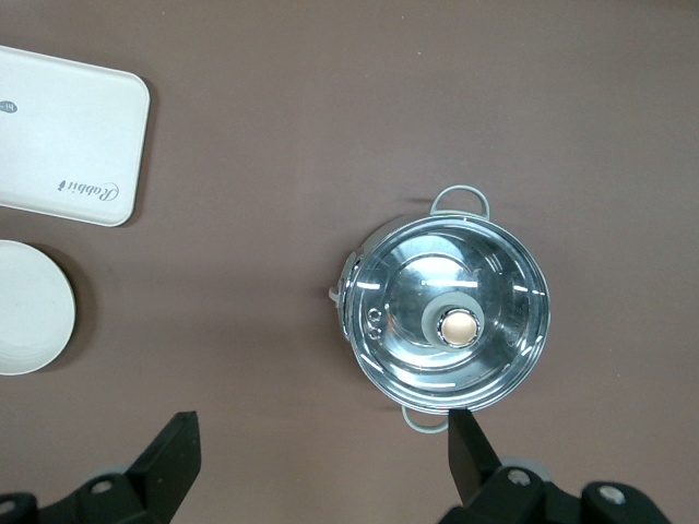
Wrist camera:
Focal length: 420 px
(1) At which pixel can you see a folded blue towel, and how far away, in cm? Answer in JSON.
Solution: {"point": null, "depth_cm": null}
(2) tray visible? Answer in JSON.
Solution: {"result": true}
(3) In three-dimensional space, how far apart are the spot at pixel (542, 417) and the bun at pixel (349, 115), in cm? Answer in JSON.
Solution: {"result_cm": null}
